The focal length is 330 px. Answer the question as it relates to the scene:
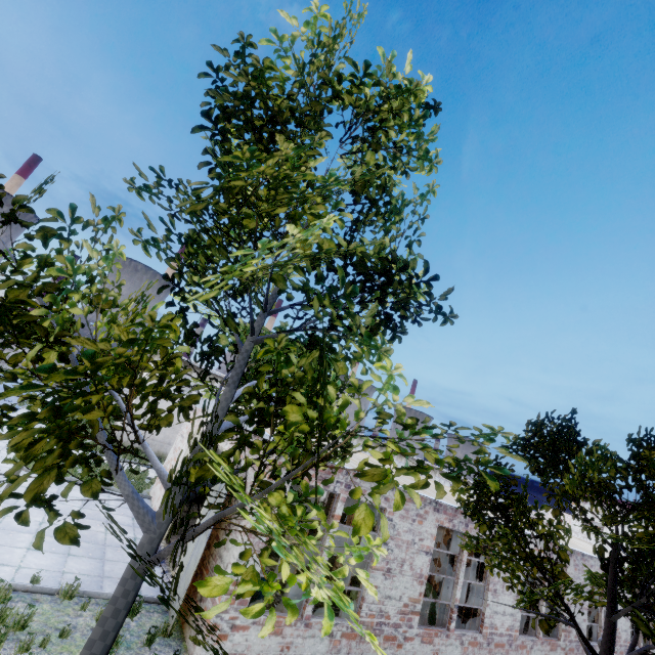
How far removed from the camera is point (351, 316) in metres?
3.81

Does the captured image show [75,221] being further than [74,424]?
Yes

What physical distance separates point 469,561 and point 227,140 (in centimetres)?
3246

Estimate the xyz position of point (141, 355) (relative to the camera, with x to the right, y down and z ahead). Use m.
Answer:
(-1.72, 0.26, 3.03)

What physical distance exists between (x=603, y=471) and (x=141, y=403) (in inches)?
341

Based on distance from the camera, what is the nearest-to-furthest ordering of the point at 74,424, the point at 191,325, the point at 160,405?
the point at 74,424
the point at 191,325
the point at 160,405

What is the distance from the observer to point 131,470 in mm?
3713

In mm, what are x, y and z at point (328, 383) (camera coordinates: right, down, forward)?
(5, 599, 3516)

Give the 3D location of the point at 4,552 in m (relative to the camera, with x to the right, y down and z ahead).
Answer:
(-8.65, 6.02, 8.77)

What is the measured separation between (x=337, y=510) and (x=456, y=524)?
558 cm

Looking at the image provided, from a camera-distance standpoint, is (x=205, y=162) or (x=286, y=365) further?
(x=205, y=162)

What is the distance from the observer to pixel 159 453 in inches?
1048

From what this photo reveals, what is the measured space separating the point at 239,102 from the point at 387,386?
4.09 m

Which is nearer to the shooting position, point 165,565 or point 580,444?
point 580,444

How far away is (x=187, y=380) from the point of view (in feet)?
12.0

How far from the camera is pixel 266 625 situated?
2.27 meters

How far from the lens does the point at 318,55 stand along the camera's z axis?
4.21 meters

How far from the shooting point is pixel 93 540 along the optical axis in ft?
36.0

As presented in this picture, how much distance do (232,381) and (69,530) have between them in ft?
7.05

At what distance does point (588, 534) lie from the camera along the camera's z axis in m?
6.96

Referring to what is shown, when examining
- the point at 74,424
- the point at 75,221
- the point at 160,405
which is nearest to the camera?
the point at 74,424

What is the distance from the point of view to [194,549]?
9.23 meters

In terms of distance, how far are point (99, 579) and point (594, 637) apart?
2361 centimetres
